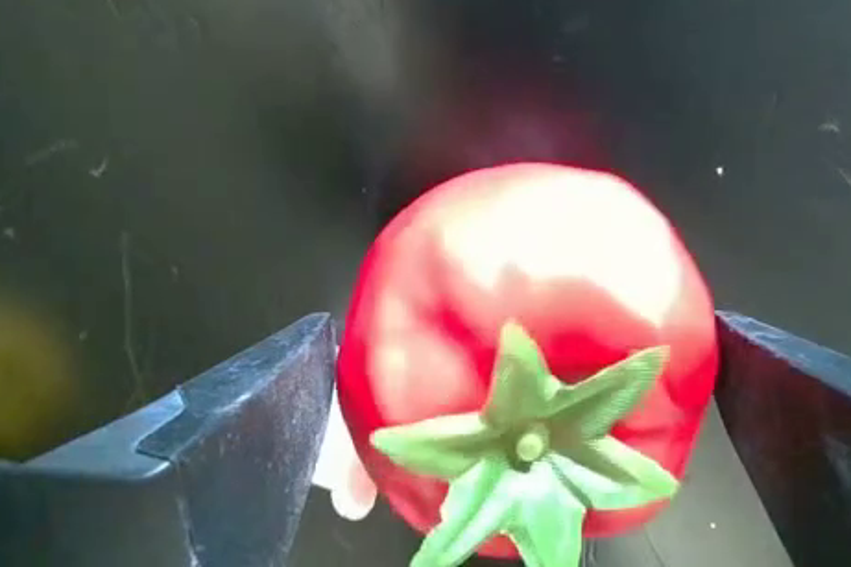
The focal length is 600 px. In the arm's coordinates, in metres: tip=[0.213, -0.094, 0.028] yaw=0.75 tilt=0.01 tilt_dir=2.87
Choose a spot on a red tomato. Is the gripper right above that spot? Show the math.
Red tomato: at (523, 409)
Spot straight below the gripper: (531, 338)
Gap right in the picture ≈ -0.003 m
Gap up in the picture ≈ 0.001 m
Picture right, in the arm's axes = (cos(yaw), sin(yaw)) = (cos(0.75), sin(0.75)) = (0.732, 0.682)
Picture up, in the arm's axes = (-sin(yaw), cos(yaw)) = (-0.682, 0.732)
Move = gap right × picture right + gap up × picture up = -0.003 × (0.732, 0.682) + 0.001 × (-0.682, 0.732) = (-0.003, -0.001) m
New position = tip + move = (0.213, -0.094) + (-0.003, -0.001) = (0.210, -0.095) m
Distance to move = √((-0.003)² + (-0.001)²) = 0.003 m
Lined up (within 0.02 m)? 0.003 < 0.02, so yes
